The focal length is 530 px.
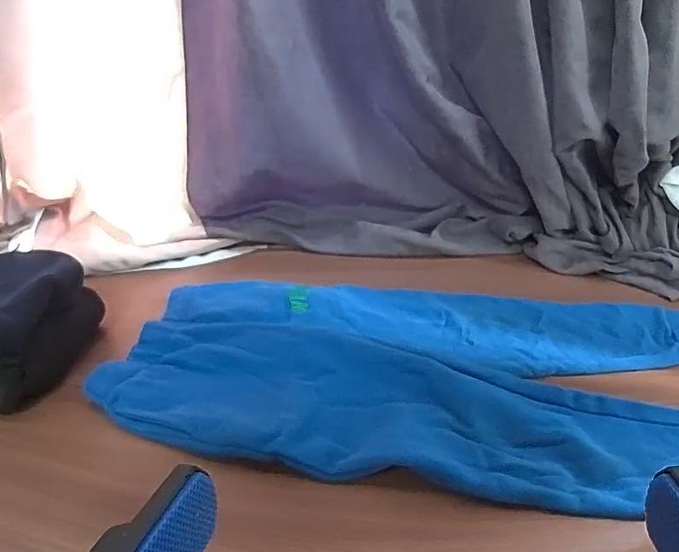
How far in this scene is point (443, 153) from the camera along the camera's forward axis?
65.6 centimetres

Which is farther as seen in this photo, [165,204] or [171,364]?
[165,204]

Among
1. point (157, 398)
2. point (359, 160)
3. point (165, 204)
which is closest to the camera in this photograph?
point (157, 398)

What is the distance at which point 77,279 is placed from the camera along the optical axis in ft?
1.805

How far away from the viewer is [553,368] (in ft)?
1.501

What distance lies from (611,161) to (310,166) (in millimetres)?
374

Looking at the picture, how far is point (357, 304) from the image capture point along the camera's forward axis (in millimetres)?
581

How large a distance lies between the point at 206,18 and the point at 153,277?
0.361 m

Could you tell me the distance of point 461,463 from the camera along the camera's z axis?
0.363 metres

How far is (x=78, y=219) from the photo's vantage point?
0.763m

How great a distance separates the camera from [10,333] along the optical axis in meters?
0.427

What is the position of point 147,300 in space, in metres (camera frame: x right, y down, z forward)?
(-0.259, 0.030, 0.671)

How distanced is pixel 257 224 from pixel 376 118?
229 mm

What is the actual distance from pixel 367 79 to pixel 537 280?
0.341 m

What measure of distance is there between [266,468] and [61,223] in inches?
23.91

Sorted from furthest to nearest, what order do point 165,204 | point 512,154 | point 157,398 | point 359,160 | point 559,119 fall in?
point 165,204, point 359,160, point 512,154, point 559,119, point 157,398

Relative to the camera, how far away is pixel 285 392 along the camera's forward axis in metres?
0.457

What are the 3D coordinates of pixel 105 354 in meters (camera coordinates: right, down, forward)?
(-0.278, 0.086, 0.567)

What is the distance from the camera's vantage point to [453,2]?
550 mm

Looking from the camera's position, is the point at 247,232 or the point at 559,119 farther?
the point at 247,232

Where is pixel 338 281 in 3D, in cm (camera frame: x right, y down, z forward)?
(-0.2, 0.8, 66.9)

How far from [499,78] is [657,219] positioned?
268 millimetres
